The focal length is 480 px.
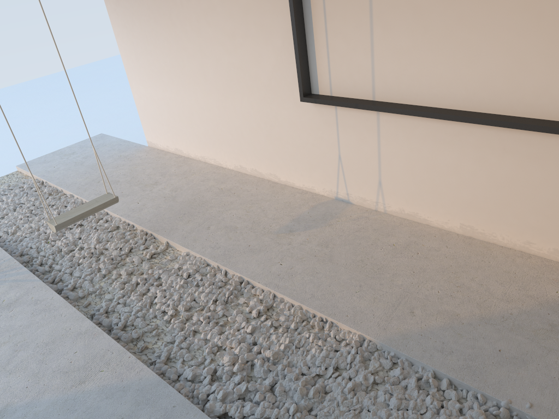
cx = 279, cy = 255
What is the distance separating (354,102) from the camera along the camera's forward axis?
2977 millimetres

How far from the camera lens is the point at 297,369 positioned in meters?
2.29

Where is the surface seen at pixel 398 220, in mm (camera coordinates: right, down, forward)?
(803, -232, 3258)

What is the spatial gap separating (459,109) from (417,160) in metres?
0.44

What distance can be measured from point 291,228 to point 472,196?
1.19 meters

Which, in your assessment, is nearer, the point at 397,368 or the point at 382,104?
the point at 397,368

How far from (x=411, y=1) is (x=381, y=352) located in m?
1.81

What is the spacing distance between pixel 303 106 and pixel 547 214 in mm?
1726

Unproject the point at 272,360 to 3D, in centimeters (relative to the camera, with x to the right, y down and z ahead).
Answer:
(-4, 52, 237)

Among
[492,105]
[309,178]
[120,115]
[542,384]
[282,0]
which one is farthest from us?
[120,115]

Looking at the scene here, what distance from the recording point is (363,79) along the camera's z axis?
2.94m

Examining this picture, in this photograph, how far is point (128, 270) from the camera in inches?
128

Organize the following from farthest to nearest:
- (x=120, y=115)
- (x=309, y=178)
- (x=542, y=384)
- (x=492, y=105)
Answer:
1. (x=120, y=115)
2. (x=309, y=178)
3. (x=492, y=105)
4. (x=542, y=384)

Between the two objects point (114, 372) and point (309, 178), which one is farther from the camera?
point (309, 178)

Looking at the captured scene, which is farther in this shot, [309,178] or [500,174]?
[309,178]

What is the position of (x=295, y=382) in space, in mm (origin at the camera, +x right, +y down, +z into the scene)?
(74, 587, 2213)

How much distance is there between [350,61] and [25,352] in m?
2.49

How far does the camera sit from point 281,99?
353 cm

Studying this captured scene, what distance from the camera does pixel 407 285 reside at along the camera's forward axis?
2.67m

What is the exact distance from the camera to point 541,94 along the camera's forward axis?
2.30 metres

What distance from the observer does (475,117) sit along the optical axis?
2493mm

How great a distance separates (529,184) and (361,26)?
129 cm

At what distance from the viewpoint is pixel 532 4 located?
214 cm
